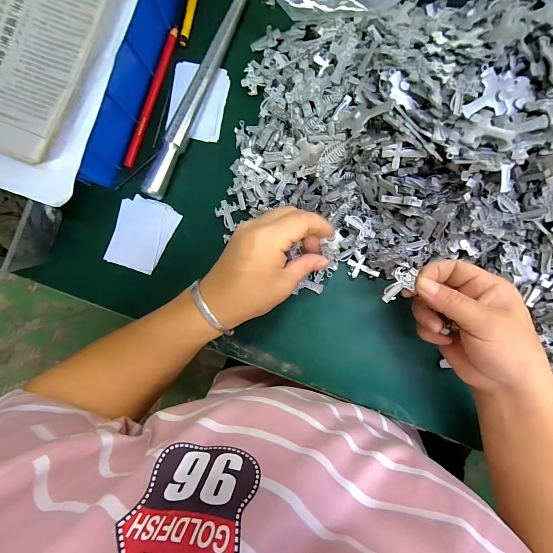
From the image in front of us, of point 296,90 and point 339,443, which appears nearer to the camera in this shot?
point 339,443

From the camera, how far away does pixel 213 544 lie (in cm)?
12.0

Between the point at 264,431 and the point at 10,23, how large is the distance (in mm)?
364

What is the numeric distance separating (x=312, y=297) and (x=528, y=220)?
0.212 metres

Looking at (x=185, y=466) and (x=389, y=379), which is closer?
(x=185, y=466)

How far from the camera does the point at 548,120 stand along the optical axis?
0.218 meters

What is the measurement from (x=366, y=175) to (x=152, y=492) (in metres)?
0.277

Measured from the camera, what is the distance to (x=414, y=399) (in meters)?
0.297

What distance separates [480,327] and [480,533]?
12.6 centimetres

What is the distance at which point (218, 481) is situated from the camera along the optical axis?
147 mm

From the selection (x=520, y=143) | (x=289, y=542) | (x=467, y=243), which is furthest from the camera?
(x=467, y=243)

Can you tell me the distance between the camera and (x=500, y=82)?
22.8 centimetres

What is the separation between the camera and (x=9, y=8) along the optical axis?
237mm

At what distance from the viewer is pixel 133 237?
326mm

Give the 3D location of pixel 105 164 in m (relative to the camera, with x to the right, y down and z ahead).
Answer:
(-0.179, -0.117, 0.310)

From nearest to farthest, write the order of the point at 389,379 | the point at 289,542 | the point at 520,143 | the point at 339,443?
the point at 289,542
the point at 339,443
the point at 520,143
the point at 389,379

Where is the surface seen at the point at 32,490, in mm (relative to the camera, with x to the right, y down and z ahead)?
(-114, 100, 134)

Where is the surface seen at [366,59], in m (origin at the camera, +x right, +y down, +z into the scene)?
(0.079, -0.188, 0.253)

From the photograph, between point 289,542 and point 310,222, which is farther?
point 310,222

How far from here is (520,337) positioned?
197 millimetres

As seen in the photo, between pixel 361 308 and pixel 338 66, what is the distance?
0.765 feet

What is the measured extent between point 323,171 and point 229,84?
0.163 metres

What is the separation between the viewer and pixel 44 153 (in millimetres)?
231
